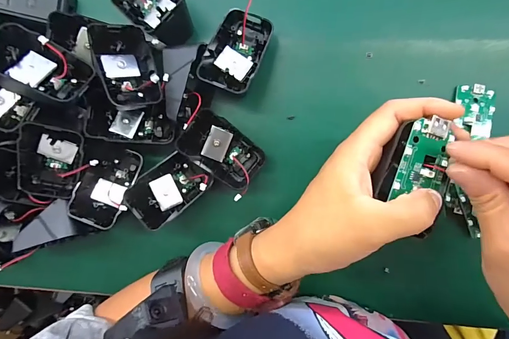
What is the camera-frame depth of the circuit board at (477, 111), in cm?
26.2
